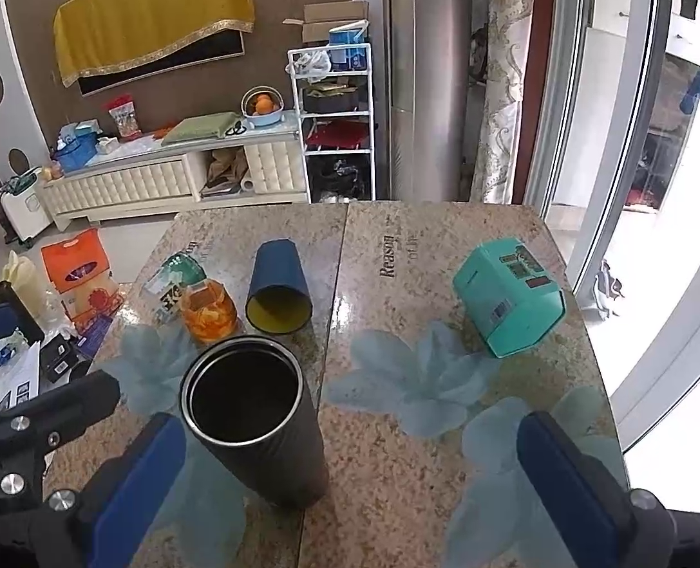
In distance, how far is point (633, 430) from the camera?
70.5cm

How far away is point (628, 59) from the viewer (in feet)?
2.218

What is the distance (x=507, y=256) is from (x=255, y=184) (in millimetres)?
1681

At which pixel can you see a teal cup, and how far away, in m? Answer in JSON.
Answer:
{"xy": [508, 295], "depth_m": 0.303}

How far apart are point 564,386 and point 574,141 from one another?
134.4cm

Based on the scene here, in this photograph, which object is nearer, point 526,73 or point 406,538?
point 406,538

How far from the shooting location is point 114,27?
4.594ft

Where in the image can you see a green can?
(176, 279)

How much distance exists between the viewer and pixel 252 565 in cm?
25.0

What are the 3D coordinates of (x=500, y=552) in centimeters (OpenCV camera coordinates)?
(11.7, 20.9, 24.3)

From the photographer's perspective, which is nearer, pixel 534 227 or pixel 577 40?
pixel 534 227

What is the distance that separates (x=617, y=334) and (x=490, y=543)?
1.264m

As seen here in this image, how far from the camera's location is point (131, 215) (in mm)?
1947

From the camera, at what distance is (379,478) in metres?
0.302

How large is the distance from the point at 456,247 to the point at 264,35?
1631 millimetres

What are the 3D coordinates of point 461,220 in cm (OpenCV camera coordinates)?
(15.5, -9.0, 53.7)

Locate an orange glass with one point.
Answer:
(208,314)

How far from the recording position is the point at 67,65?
1.464m

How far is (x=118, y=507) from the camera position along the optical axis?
0.069m

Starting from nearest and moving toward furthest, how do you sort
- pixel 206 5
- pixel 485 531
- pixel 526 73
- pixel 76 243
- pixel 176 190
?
pixel 485 531 → pixel 76 243 → pixel 526 73 → pixel 206 5 → pixel 176 190
